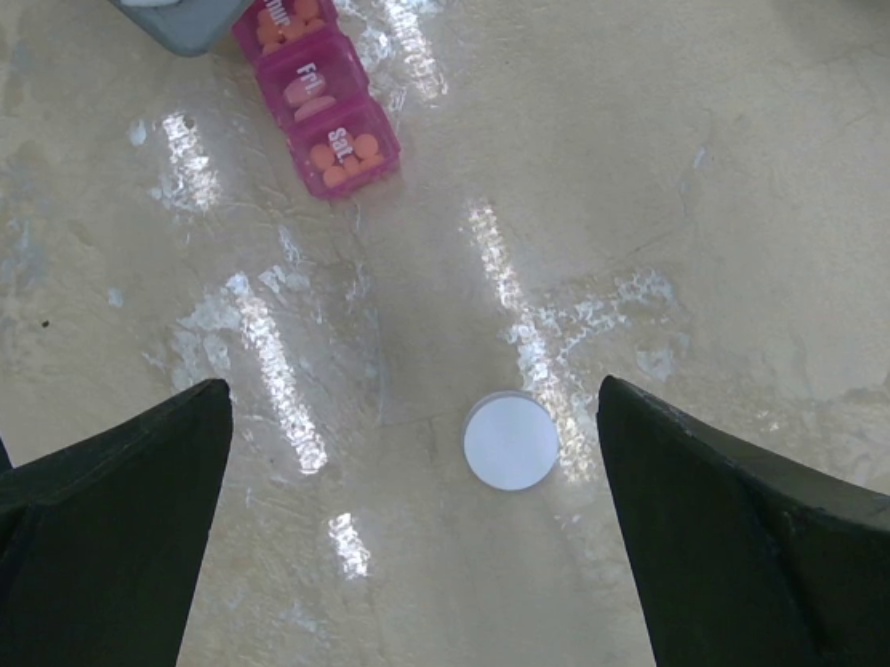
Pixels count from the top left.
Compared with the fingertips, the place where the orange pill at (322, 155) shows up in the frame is higher.
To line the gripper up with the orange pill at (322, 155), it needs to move 3.7 cm left.
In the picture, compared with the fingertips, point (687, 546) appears lower.
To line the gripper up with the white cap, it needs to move 3.9 cm right.
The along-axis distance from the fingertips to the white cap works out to 4.4 cm.
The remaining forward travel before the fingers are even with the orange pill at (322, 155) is 12.7 cm.
